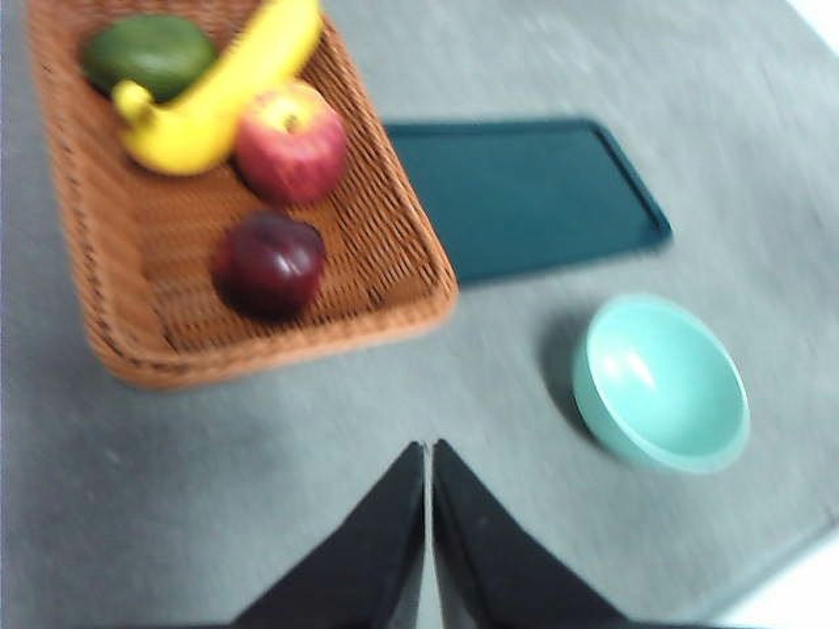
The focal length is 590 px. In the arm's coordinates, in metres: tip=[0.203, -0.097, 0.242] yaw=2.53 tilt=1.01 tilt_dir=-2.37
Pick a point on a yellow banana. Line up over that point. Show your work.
Yellow banana: at (216, 89)
Going straight down, the gripper lands at: (302, 626)
Offset right in the image ≈ -0.099 m
Offset up in the image ≈ 0.293 m
Image right, in the arm's axes = (cos(yaw), sin(yaw)) = (cos(2.53), sin(2.53)) = (-0.819, 0.574)
Image up, in the arm's axes = (-sin(yaw), cos(yaw)) = (-0.574, -0.819)
Move = offset right · image right + offset up · image up = -0.099 · (-0.819, 0.574) + 0.293 · (-0.574, -0.819) = (-0.087, -0.297) m
New position = tip + move = (0.203, -0.097) + (-0.087, -0.297) = (0.116, -0.394) m
Length of the move = √((-0.087)² + (-0.297)²) = 0.309 m
Lined up already (within 0.02 m)? 0.309 ≥ 0.02, so no
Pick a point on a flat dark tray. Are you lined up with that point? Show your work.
Flat dark tray: at (525, 194)
Going straight down, the gripper lands at: (302, 626)
Offset right in the image ≈ 0.147 m
Offset up in the image ≈ 0.336 m
Image right, in the arm's axes = (cos(yaw), sin(yaw)) = (cos(2.53), sin(2.53)) = (-0.819, 0.574)
Image up, in the arm's axes = (-sin(yaw), cos(yaw)) = (-0.574, -0.819)
Move = offset right · image right + offset up · image up = 0.147 · (-0.819, 0.574) + 0.336 · (-0.574, -0.819) = (-0.313, -0.191) m
New position = tip + move = (0.203, -0.097) + (-0.313, -0.191) = (-0.110, -0.288) m
Length of the move = √((-0.313)² + (-0.191)²) = 0.367 m
Lined up (within 0.02 m)? 0.367 ≥ 0.02, so no
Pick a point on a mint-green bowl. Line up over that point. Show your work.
Mint-green bowl: at (662, 383)
Going straight down, the gripper lands at: (302, 626)
Offset right in the image ≈ 0.249 m
Offset up in the image ≈ 0.175 m
Image right, in the arm's axes = (cos(yaw), sin(yaw)) = (cos(2.53), sin(2.53)) = (-0.819, 0.574)
Image up, in the arm's axes = (-sin(yaw), cos(yaw)) = (-0.574, -0.819)
Move = offset right · image right + offset up · image up = 0.249 · (-0.819, 0.574) + 0.175 · (-0.574, -0.819) = (-0.304, 0.000) m
New position = tip + move = (0.203, -0.097) + (-0.304, 0.000) = (-0.101, -0.097) m
Length of the move = √((-0.304)² + 0.000²) = 0.304 m
Lined up already (within 0.02 m)? 0.304 ≥ 0.02, so no
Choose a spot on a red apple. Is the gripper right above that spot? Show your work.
Red apple: at (291, 142)
Going straight down, the gripper lands at: (302, 626)
Offset right in the image ≈ -0.047 m
Offset up in the image ≈ 0.245 m
Image right, in the arm's axes = (cos(yaw), sin(yaw)) = (cos(2.53), sin(2.53)) = (-0.819, 0.574)
Image up, in the arm's axes = (-sin(yaw), cos(yaw)) = (-0.574, -0.819)
Move = offset right · image right + offset up · image up = -0.047 · (-0.819, 0.574) + 0.245 · (-0.574, -0.819) = (-0.102, -0.228) m
New position = tip + move = (0.203, -0.097) + (-0.102, -0.228) = (0.101, -0.325) m
Length of the move = √((-0.102)² + (-0.228)²) = 0.250 m
Lined up (within 0.02 m)? 0.250 ≥ 0.02, so no
